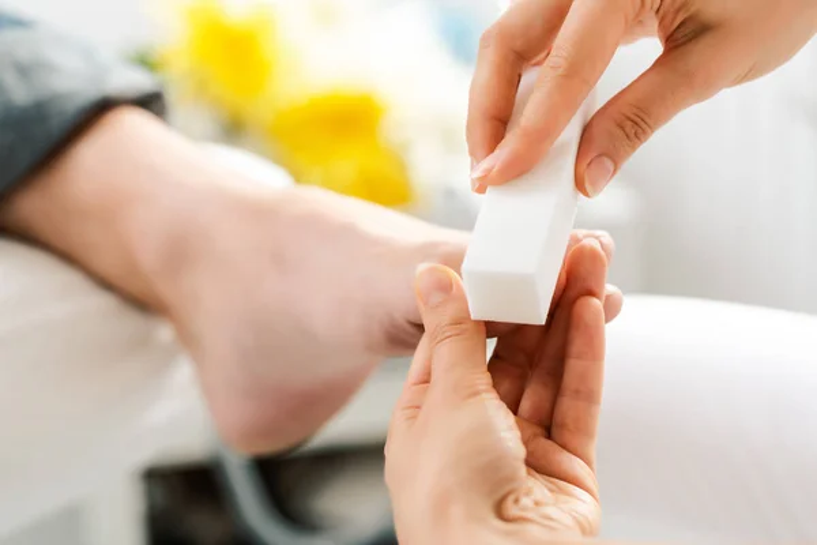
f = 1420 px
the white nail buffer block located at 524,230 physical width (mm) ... 27
